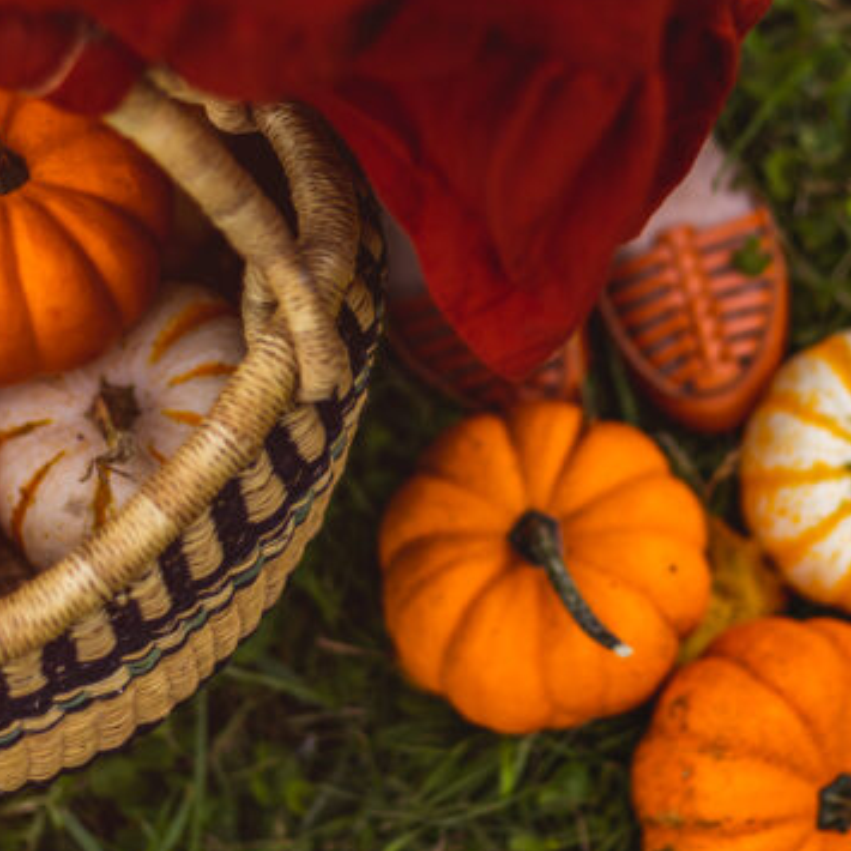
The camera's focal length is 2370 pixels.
the orange shoe at pixel (703, 317) breadth (cm) ... 6.1
estimated depth of the orange shoe at pixel (703, 317) (cm) ... 76.8
